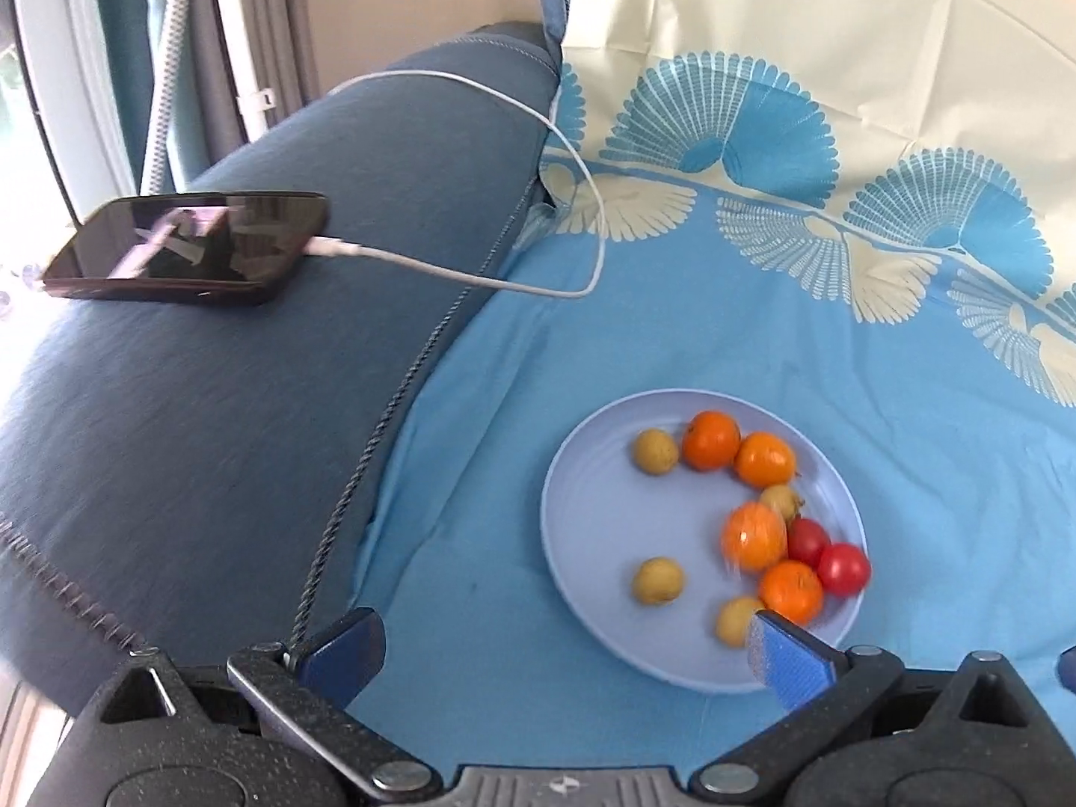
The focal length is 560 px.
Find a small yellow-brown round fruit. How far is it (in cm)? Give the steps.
Location: (657, 582)
Opposite edges: (632, 581), (685, 581)
Size in the image = 685 − 632 = 53 px
Physical size ≈ 2.7 cm
Distance from the camera = focal length × physical size / size in the image = 560 × 2.7 / 53 = 28.5 cm
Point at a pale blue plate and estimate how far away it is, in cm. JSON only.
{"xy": [607, 514], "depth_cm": 31.2}
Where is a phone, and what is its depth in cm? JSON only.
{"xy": [188, 247], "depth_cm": 18.9}
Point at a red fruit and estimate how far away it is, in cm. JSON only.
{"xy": [844, 568], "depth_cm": 27.1}
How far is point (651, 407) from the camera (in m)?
0.343
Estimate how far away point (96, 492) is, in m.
0.143
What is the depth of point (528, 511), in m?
0.314
